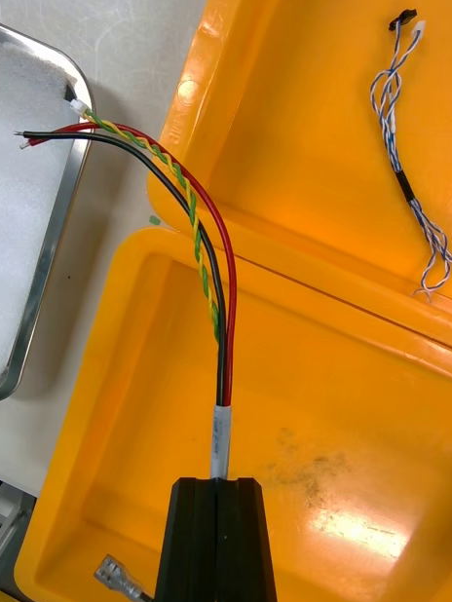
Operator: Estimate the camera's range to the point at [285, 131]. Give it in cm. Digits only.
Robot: 24.3
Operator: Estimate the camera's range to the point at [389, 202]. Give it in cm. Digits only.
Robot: 24.6
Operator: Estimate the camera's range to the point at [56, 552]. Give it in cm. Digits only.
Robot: 30.2
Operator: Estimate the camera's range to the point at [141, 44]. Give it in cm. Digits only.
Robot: 24.5
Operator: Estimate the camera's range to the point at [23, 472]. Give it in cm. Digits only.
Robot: 34.4
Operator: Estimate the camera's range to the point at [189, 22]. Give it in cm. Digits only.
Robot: 23.8
